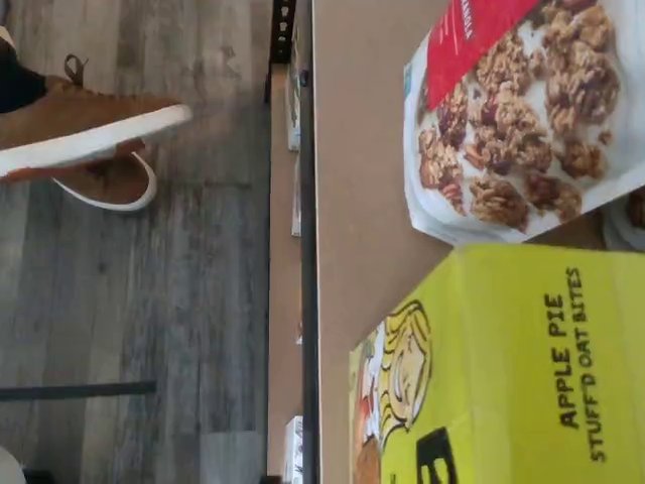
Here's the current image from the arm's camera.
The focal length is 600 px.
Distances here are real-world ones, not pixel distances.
distance from pixel (408, 389) to pixel (506, 212)? Reply in plain English.
Answer: approx 4.3 inches
Which of pixel (96, 454) and pixel (408, 389) is the camera farther from? Reply in plain English.
Answer: pixel (96, 454)
I'd like the distance from the camera to pixel (137, 351). Reply in plain English.
Answer: About 38.6 inches from the camera.
Guess how far pixel (506, 212) is from the lens. Reply in plain English.
Answer: Somewhere near 9.9 inches.
